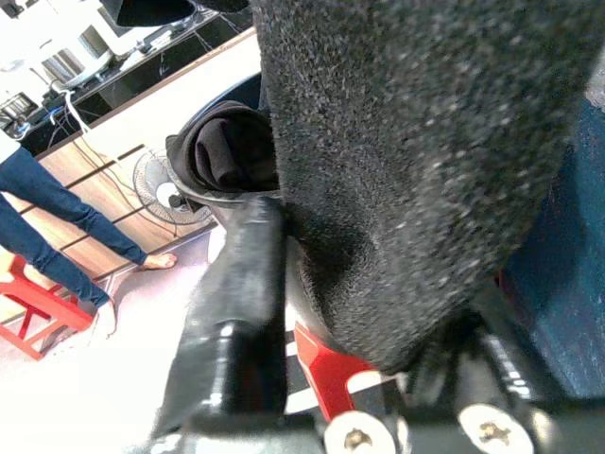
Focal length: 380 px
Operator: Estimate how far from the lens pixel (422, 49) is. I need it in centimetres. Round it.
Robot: 6
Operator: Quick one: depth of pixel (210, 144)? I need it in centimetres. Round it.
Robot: 30
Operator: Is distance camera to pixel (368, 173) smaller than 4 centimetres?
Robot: no
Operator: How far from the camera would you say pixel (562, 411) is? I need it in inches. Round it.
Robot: 2
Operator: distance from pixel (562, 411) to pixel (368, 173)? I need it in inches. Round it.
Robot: 2
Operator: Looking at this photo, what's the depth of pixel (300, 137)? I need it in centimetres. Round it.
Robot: 7
